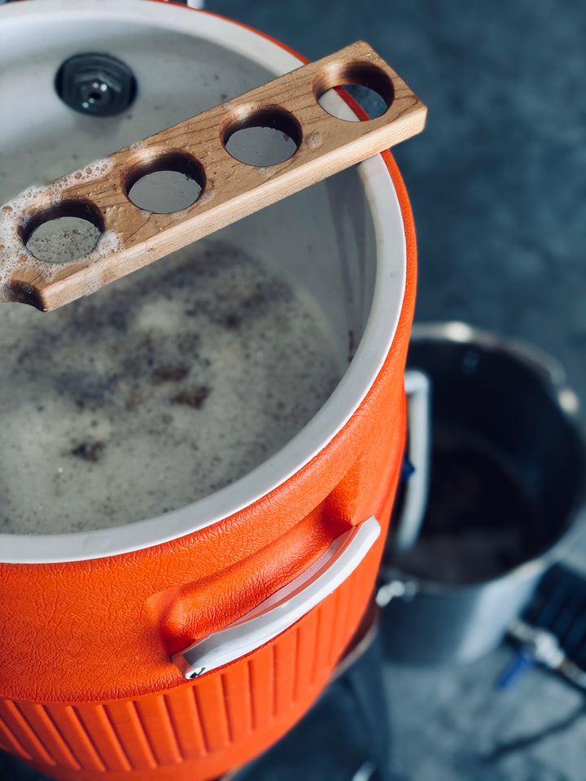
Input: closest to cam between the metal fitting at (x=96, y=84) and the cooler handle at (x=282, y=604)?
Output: The cooler handle, I think.
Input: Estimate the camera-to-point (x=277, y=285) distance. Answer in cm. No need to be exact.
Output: Close to 90 cm.
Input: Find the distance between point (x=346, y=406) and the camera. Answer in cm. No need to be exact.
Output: I'd say 67 cm.
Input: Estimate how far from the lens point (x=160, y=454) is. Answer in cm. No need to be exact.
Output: Around 81 cm.
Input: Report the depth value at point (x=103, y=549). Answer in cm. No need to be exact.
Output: 63 cm or so.
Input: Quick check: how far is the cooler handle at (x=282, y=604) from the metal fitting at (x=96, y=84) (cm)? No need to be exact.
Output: About 36 cm apart.
